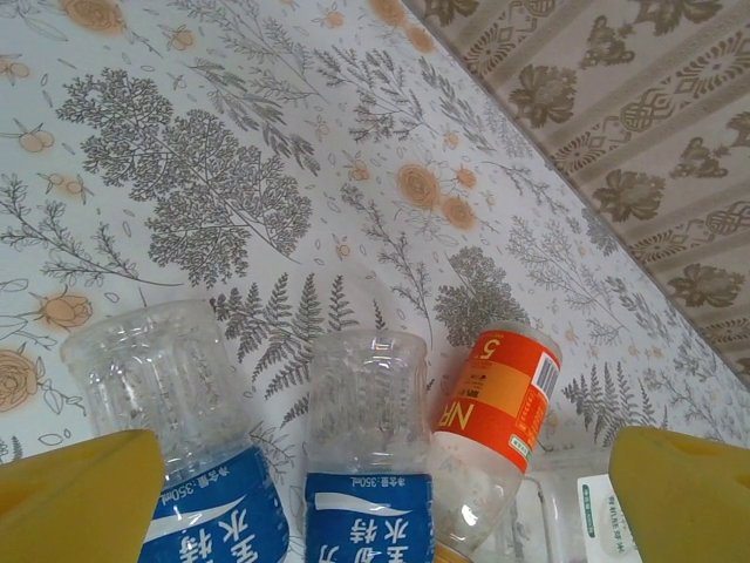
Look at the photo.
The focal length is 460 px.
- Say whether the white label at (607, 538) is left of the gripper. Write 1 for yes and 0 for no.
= 0
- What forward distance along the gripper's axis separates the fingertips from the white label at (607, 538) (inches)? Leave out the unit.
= 4.5
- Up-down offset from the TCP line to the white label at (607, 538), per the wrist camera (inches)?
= 7.7 down
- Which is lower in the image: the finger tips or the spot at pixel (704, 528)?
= the spot at pixel (704, 528)
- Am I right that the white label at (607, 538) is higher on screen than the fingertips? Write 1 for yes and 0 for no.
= 0
